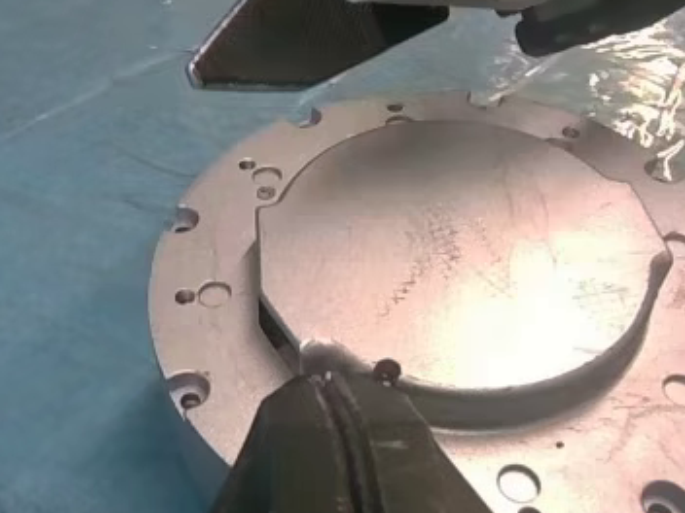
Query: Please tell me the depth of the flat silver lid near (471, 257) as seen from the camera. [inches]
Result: ~5 in
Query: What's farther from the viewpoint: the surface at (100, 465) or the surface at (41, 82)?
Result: the surface at (41, 82)
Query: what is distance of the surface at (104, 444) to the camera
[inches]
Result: ~5 in
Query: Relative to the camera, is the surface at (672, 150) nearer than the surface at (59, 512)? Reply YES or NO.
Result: NO
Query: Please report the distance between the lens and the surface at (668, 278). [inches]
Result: ~5 in
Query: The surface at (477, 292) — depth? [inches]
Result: ~5 in
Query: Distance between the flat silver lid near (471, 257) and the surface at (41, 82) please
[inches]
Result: ~7 in
